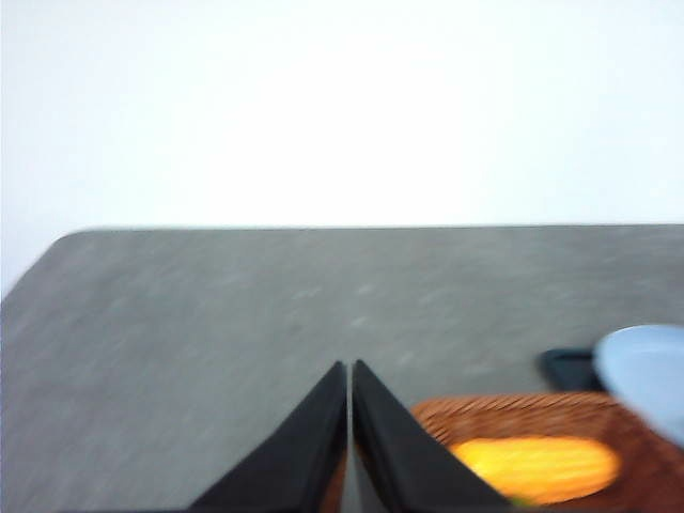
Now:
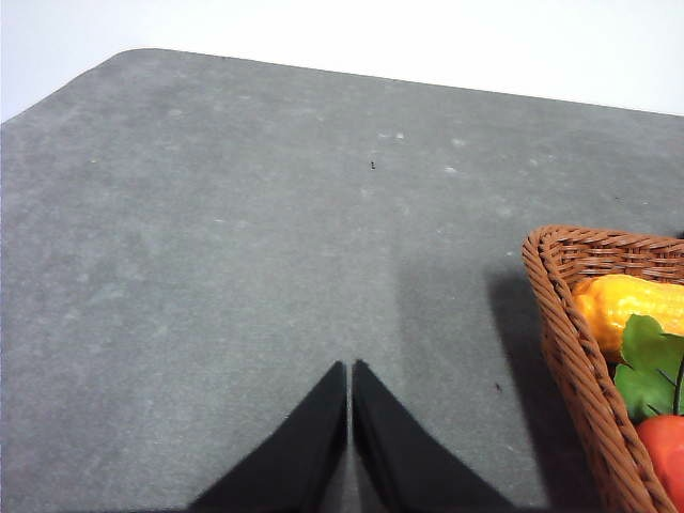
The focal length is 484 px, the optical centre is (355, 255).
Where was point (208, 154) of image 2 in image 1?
[151, 346]
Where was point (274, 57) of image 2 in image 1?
[199, 223]
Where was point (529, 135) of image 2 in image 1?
[421, 270]
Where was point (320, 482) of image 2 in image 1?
on the gripper
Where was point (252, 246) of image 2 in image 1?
[198, 440]
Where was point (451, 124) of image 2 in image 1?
[357, 271]
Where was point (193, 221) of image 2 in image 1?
[146, 425]
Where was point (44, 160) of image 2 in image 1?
[6, 383]
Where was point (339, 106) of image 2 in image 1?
[261, 267]
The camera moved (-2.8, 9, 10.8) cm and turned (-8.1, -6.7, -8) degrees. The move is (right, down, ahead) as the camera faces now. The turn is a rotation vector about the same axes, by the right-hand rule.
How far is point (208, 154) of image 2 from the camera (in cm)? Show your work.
Same point in image 1: (151, 346)
Lens distortion: small
Corrected for the turn = (151, 346) rotated by (8.1, 6.7, 8) degrees = (211, 251)
Parallax in y = 251 - 154 = 97 px
Pixels from centre = 251 - 255 = -4 px
Depth = (focal length × move down - pixels from centre × move ahead) / parallax = (484 × 9 - (-4) × 10.8) / 97 = (4356 - (-43.2)) / 97 = 4399.2 / 97 = 45.4 cm
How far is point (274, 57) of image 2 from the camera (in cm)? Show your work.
Same point in image 1: (199, 223)
Lens distortion: small
Corrected for the turn = (199, 223) rotated by (8.1, 6.7, 8) degrees = (267, 138)
Parallax in y = 138 - 57 = 81 px
Pixels from centre = 138 - 255 = -117 px
Depth = (focal length × move down - pixels from centre × move ahead) / parallax = (484 × 9 - (-117) × 10.8) / 81 = (4356 - (-1263.6)) / 81 = 5619.6 / 81 = 69.4 cm
